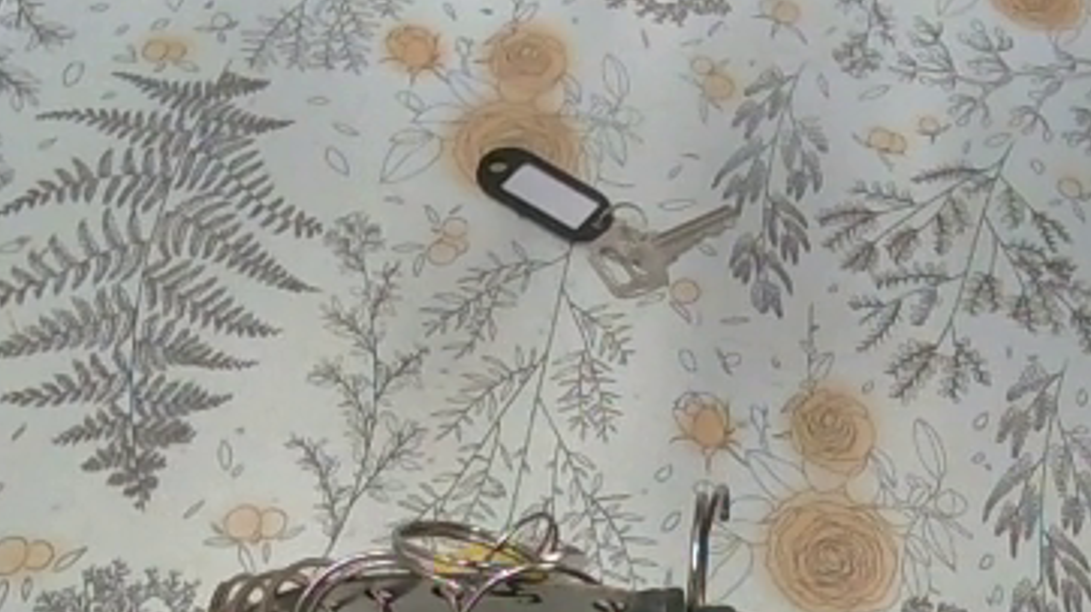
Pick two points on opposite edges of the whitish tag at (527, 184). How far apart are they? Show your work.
Physical size ≈ 4.8 cm
Edge pixels: (484, 160), (607, 230)
Apparent size = √((607 − 484)² + (230 − 160)²) = 142 px
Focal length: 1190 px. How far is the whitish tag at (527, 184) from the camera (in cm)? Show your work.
Depth = focal length × physical size ÷ apparent size = 1190 × 4.8 ÷ 142 = 40.2 cm
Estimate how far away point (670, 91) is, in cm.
41.3
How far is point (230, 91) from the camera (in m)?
0.39
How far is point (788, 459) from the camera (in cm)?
35.5
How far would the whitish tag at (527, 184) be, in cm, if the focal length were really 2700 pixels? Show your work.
Depth = focal length × physical size ÷ apparent size = 2700 × 4.8 ÷ 142 = 91.3 cm
